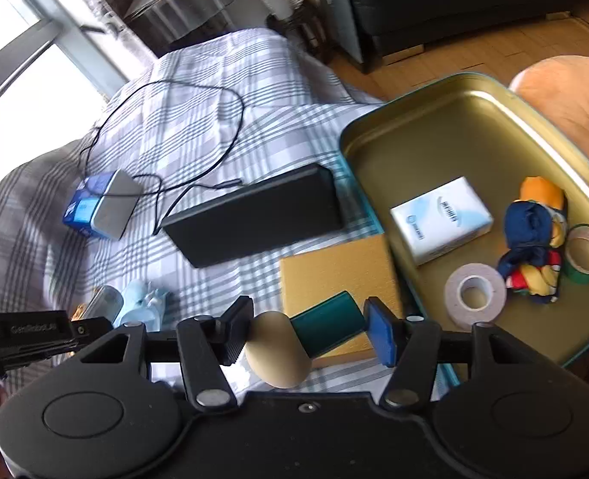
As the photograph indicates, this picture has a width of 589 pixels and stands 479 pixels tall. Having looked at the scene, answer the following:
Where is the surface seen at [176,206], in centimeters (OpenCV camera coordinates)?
(-15.9, -4.3, 41.1)

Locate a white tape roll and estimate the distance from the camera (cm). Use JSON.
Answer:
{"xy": [476, 295], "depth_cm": 21.6}

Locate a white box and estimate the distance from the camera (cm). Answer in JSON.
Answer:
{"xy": [441, 220], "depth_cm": 24.3}

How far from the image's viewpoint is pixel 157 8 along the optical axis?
0.681 m

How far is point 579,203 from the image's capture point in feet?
0.681

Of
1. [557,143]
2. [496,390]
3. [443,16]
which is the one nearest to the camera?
[496,390]

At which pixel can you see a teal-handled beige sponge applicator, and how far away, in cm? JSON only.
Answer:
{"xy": [306, 335], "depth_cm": 12.7}

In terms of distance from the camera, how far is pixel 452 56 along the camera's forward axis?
877 mm

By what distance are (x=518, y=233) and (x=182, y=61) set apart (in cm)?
73.6

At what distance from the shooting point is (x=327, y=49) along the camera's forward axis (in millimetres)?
1124

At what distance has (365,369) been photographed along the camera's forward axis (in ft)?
0.743

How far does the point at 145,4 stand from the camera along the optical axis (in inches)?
26.04

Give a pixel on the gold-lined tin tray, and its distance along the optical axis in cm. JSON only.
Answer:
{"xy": [469, 130], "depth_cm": 30.0}

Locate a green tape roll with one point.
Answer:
[587,254]

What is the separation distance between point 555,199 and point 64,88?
1660 millimetres

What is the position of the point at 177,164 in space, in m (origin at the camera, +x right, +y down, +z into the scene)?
(-0.179, -0.112, 0.457)

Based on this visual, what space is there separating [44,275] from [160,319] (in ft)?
0.932

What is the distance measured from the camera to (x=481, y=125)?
0.973 ft

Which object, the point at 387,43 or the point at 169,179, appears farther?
the point at 387,43

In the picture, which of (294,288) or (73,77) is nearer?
(294,288)

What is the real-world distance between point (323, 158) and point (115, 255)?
1.110 ft

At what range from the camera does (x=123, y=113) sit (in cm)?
61.2
